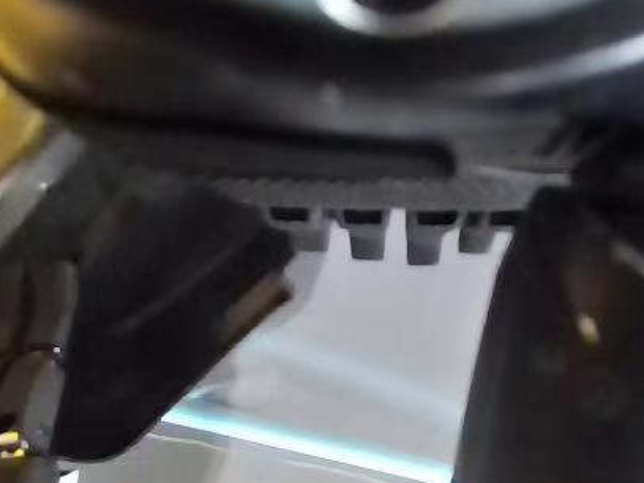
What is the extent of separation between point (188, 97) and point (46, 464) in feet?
0.529

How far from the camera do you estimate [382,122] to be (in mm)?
64

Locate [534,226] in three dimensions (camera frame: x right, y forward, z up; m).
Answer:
(0.027, 0.059, 0.002)

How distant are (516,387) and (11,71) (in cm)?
7.9

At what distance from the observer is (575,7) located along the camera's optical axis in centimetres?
5.2

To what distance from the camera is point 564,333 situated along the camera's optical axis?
0.156ft

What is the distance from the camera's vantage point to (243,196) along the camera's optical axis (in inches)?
3.36

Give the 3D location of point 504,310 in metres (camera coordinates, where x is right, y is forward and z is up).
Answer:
(0.024, 0.059, -0.009)

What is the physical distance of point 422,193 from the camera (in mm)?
75

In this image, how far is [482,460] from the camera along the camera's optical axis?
6.0cm

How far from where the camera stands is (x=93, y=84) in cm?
7.1

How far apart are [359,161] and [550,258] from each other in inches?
1.23

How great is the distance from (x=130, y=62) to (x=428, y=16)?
1.48 inches

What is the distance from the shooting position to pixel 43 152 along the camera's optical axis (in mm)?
240

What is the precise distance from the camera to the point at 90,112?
0.073m

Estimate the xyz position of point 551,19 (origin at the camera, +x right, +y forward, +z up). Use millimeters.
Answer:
(26, 53, 25)

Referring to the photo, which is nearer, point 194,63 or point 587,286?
point 587,286

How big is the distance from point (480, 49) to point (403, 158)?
0.057 ft

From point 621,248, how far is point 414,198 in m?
0.037
